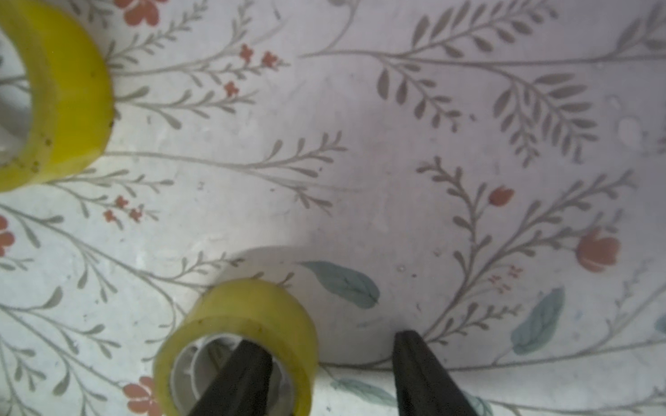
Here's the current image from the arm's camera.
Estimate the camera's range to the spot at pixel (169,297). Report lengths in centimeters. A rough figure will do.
The depth is 10 centimeters.
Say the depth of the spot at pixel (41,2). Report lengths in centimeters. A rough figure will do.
The depth is 7 centimeters.
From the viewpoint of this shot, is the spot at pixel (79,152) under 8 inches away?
Yes
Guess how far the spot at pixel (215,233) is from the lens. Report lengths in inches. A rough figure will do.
Its depth is about 4 inches.
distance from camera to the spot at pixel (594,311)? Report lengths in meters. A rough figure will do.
0.10 meters from the camera.
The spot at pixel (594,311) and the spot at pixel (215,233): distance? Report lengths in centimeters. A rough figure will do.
Looks like 12 centimeters.
